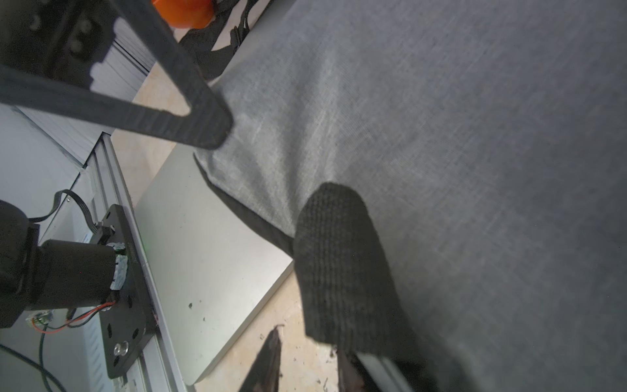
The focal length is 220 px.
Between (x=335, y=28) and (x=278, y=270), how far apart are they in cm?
13.2

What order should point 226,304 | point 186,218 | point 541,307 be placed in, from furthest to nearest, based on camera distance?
point 186,218 → point 226,304 → point 541,307

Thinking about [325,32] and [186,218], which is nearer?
[325,32]

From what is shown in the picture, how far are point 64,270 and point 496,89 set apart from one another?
1.131ft

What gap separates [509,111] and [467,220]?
46 millimetres

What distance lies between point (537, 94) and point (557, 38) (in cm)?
2.4

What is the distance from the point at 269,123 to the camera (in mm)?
93

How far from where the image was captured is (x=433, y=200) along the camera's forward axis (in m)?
0.085

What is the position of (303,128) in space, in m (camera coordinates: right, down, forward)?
(-0.003, -0.030, 0.096)

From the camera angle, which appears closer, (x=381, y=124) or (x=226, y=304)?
(x=381, y=124)

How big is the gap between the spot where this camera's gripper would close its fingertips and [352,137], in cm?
7.9

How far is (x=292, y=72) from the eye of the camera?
98 millimetres

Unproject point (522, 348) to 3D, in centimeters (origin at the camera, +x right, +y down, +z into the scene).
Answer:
(6.8, 4.3, 7.0)

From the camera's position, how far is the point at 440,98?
3.72 inches

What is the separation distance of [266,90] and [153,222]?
0.741 feet

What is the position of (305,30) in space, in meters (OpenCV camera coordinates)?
(-0.002, -0.073, 0.100)

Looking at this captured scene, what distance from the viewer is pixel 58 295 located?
0.204m

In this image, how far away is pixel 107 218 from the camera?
28.8 cm

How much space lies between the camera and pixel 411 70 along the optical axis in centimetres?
9.9

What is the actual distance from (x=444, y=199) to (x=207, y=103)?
0.103 metres

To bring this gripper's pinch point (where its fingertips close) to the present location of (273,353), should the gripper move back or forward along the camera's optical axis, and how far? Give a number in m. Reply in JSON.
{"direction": "back", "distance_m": 0.019}

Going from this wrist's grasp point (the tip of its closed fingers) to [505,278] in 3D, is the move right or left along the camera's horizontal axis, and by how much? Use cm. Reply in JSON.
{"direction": "right", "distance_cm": 6.6}

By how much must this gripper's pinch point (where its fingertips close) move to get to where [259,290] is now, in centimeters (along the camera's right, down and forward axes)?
(-3.6, 0.6, 5.9)

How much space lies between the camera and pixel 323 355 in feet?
0.424

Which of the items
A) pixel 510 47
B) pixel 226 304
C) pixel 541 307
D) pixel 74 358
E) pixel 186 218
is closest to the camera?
pixel 541 307

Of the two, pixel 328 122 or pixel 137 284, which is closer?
pixel 328 122

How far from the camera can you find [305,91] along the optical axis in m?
0.095
